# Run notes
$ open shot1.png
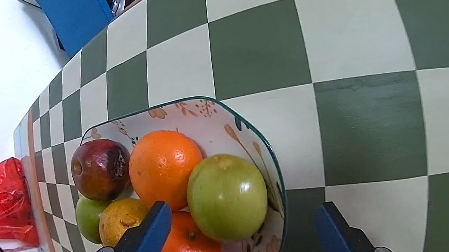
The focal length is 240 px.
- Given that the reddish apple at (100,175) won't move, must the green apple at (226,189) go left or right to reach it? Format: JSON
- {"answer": "left"}
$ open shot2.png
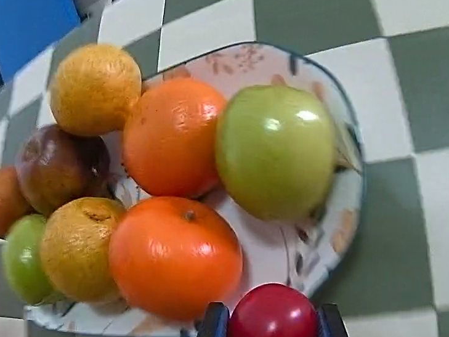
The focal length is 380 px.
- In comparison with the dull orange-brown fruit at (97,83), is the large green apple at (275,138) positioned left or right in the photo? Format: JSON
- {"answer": "right"}
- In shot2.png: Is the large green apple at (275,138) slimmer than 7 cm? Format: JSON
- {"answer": true}
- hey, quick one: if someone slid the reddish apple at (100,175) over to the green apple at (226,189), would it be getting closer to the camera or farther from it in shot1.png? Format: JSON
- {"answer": "closer"}
